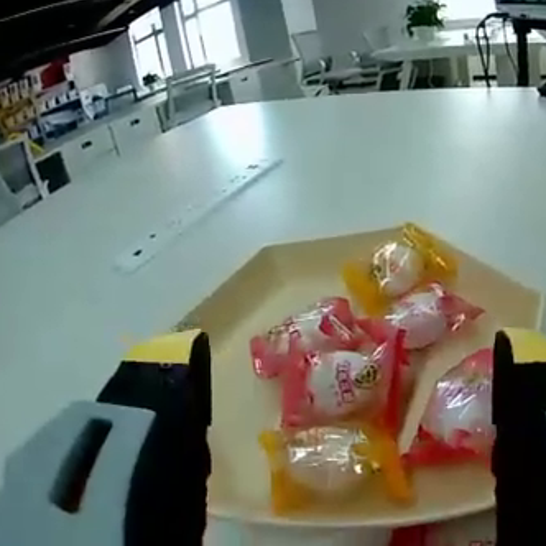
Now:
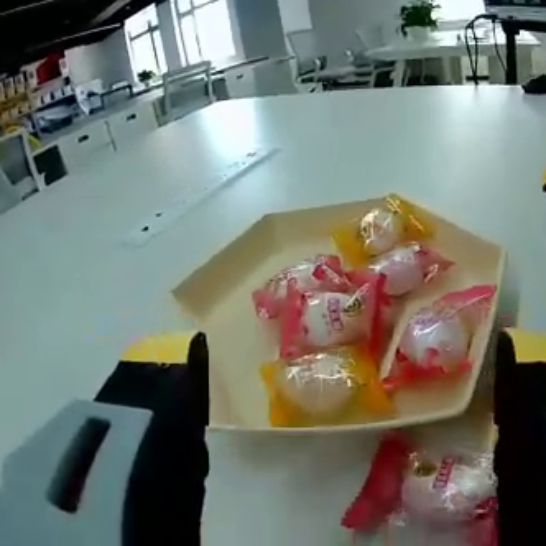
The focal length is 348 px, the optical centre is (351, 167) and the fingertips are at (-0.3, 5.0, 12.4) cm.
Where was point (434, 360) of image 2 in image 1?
[465, 442]
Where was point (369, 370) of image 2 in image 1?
[385, 447]
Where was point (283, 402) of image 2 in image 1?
[287, 479]
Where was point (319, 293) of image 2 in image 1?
[327, 353]
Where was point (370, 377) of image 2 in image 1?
[387, 455]
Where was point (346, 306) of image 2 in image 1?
[358, 375]
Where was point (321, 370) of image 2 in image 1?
[330, 453]
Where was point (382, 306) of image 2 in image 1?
[400, 366]
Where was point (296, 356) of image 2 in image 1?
[301, 428]
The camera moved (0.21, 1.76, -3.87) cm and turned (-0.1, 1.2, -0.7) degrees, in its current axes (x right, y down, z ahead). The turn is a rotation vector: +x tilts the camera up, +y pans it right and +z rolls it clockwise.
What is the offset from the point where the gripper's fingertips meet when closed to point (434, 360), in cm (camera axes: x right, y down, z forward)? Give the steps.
Same point in image 1: (465, 442)
Lens distortion: too large to triangulate
Depth by eye ≈ 13.7 cm
Right of the camera ≈ 3.8 cm
Down from the camera ≈ 8.8 cm
Offset = (right, down, depth) - fingertips = (3.8, 8.8, 13.7) - (-0.3, 5.0, 12.4) = (4.1, 3.8, 1.3) cm
Is that point where the fingertips would close? no
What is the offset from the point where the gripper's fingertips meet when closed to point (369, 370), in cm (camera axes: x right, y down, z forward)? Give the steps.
Same point in image 1: (385, 447)
Lens distortion: too large to triangulate
Depth by eye ≈ 14.5 cm
Right of the camera ≈ 0.9 cm
Down from the camera ≈ 9.7 cm
Offset = (right, down, depth) - fingertips = (0.9, 9.7, 14.5) - (-0.3, 5.0, 12.4) = (1.2, 4.7, 2.1) cm
Is that point where the fingertips would close? no
